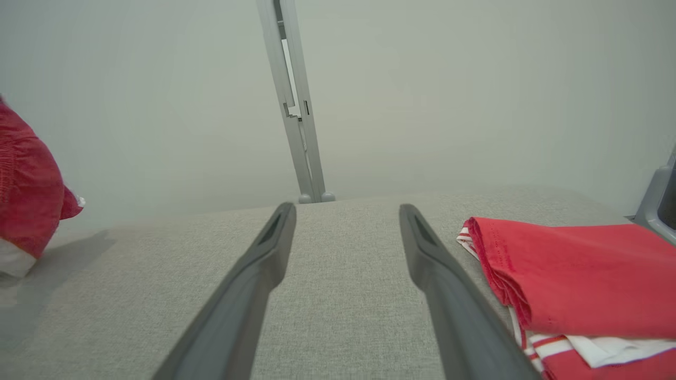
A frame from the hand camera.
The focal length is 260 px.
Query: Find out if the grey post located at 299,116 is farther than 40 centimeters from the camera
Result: yep
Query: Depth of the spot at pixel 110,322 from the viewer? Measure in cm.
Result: About 26.5 centimeters.
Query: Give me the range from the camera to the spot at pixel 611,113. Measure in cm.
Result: Depth: 61.1 centimeters.
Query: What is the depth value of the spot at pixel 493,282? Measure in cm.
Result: About 24.7 centimeters from the camera.
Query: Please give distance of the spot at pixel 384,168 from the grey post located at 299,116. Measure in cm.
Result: Somewhere around 26.6 centimeters.
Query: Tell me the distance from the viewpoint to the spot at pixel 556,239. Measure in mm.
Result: The depth is 256 millimeters.
